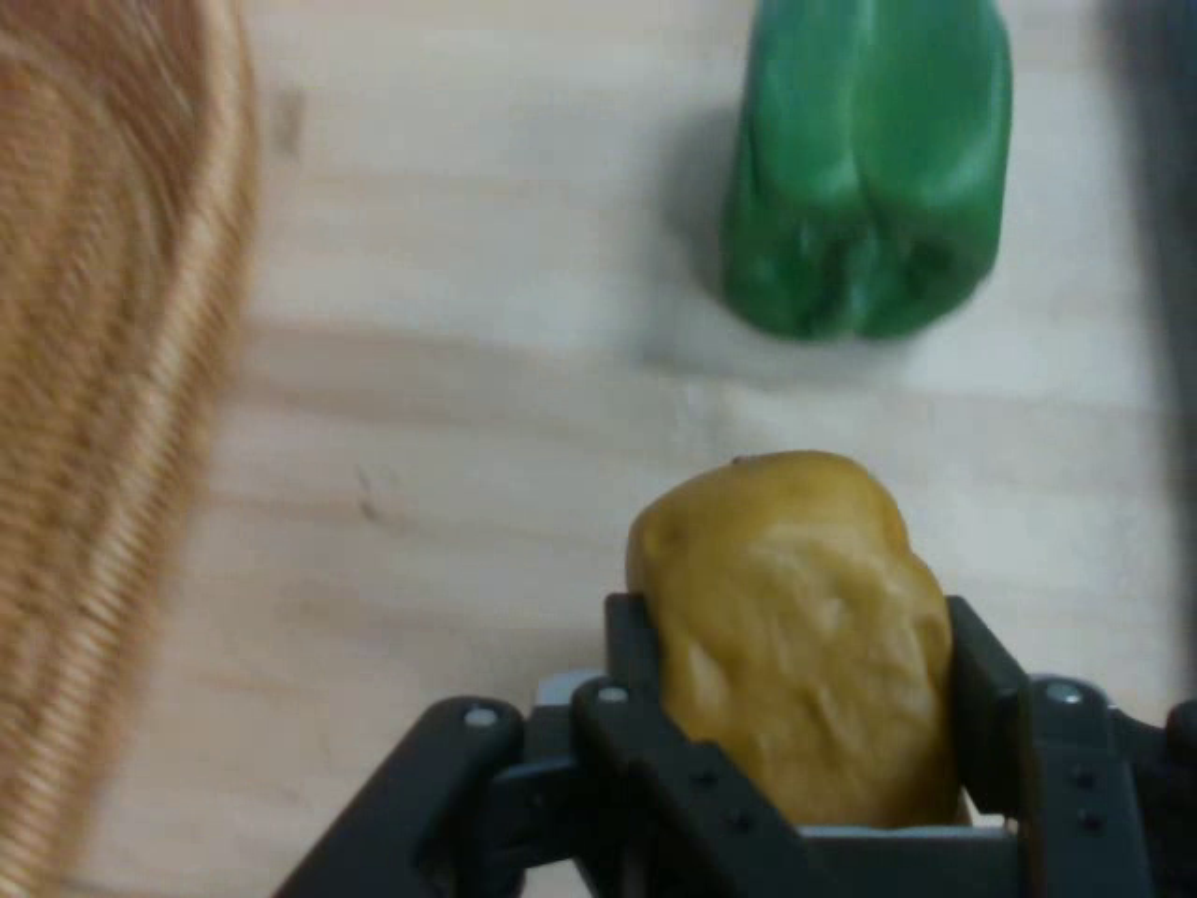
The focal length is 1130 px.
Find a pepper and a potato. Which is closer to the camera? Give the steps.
Pepper: pixel (865, 161), depth ≈ 24.2 cm
Potato: pixel (797, 638), depth ≈ 15.8 cm
Comparison: 15.8 < 24.2
Answer: potato
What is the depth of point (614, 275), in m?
0.300
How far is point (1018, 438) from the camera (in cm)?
28.1
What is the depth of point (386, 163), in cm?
31.4
